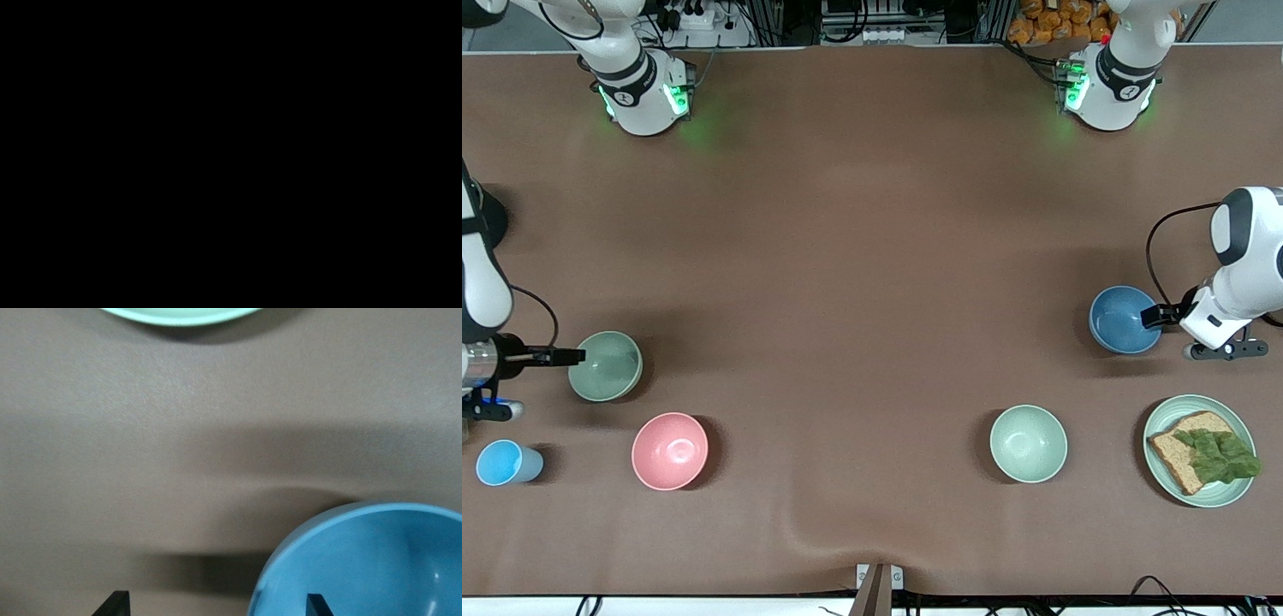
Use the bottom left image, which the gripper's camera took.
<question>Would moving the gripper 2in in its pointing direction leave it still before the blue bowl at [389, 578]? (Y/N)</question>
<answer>N</answer>
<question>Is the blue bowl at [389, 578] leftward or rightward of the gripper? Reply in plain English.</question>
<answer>Relative to the end effector, the blue bowl at [389, 578] falls on the right.</answer>
